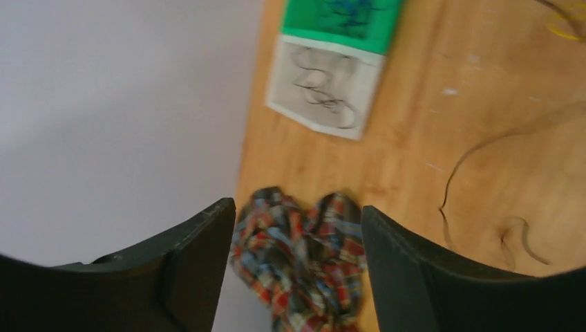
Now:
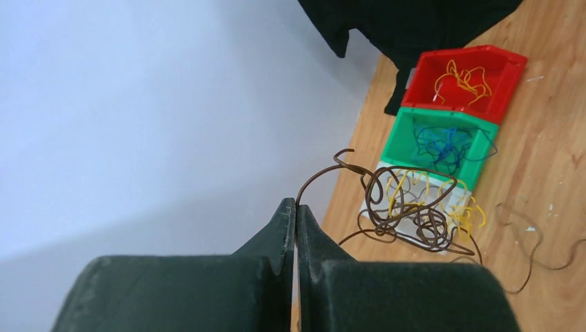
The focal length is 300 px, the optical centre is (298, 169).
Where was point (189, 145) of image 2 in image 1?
[20, 49]
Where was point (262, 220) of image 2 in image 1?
[167, 134]
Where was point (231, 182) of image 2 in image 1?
[109, 93]
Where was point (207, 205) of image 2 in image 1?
[85, 126]
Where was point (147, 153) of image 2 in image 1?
out of view
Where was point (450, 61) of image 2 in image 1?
out of view
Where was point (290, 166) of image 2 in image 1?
[186, 62]
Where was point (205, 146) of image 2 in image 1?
[48, 49]
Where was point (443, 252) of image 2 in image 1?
[361, 136]
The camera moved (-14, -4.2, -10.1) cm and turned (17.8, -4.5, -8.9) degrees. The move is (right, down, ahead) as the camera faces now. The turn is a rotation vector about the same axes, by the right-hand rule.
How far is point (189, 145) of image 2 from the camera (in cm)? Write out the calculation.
Same point in image 1: (20, 49)
Lens distortion: small
Without the rotation = (20, 49) rotated by (-17.8, 4.5, 8.9) degrees = (93, 118)
Disparity in x = 93 − 189 = -96 px
Pixels from centre = 93 − 298 = -205 px
Depth = (focal length × move right − pixels from centre × move ahead) / disparity = (300 × (-14) − (-205) × (-10.1)) / (-96) = (-4200 − 2070.5) / (-96) = -6270.5 / (-96) = 65.3 cm
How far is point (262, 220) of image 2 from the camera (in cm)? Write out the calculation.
Same point in image 1: (167, 134)
Lens distortion: small
Without the rotation = (167, 134) rotated by (-17.8, 4.5, 8.9) degrees = (194, 210)
Disparity in x = 194 − 262 = -68 px
Pixels from centre = 194 − 298 = -104 px
Depth = (focal length × move right − pixels from centre × move ahead) / disparity = (300 × (-14) − (-104) × (-10.1)) / (-68) = (-4200 − 1050.4) / (-68) = -5250.4 / (-68) = 77.2 cm
